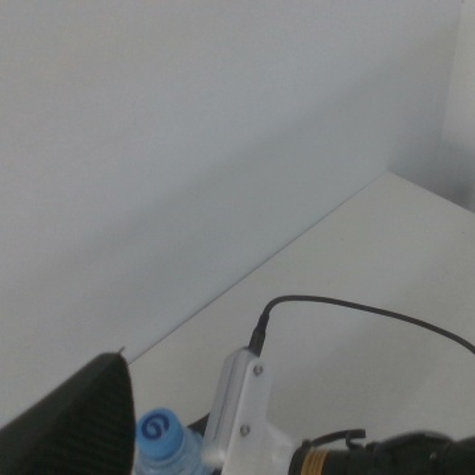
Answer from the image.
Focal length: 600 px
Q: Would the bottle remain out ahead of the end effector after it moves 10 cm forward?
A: yep
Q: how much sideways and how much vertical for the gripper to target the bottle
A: left by 9.0 cm / down by 20.4 cm
